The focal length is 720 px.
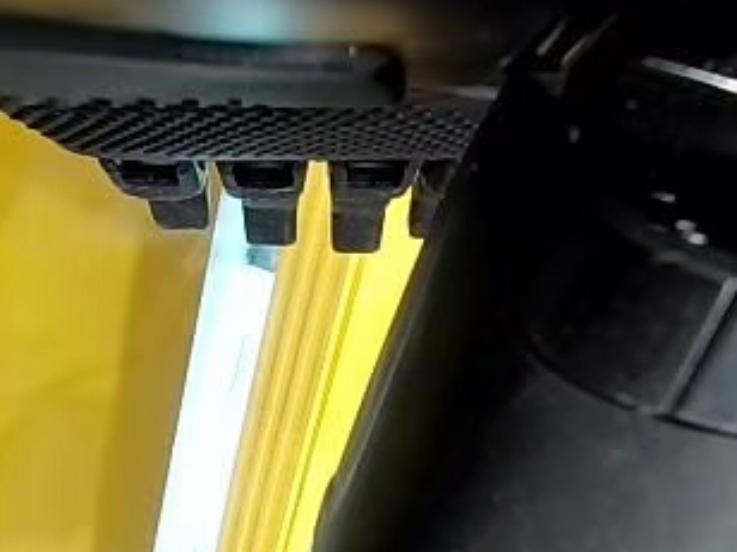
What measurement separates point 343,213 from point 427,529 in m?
0.11

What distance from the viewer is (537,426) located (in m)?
0.06

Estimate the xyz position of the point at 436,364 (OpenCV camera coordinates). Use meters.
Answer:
(0.006, 0.008, 0.065)

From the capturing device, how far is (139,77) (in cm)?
6.4

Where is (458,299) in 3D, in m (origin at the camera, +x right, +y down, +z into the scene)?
(0.008, 0.002, 0.064)

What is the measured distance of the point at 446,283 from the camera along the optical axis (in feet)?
0.21

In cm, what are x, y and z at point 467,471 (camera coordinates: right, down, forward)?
(0.9, 1.8, 6.4)

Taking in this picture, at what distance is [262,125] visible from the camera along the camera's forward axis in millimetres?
90

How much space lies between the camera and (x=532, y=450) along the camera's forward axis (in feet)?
0.20

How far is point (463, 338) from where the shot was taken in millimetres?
63

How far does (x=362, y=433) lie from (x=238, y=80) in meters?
0.04

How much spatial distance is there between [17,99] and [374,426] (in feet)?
0.16

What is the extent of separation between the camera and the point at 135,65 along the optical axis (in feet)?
0.20

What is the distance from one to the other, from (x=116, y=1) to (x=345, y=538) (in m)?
0.06

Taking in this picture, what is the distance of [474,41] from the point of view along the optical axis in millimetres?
56

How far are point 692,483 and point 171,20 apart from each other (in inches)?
2.25

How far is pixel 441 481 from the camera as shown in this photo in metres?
0.07
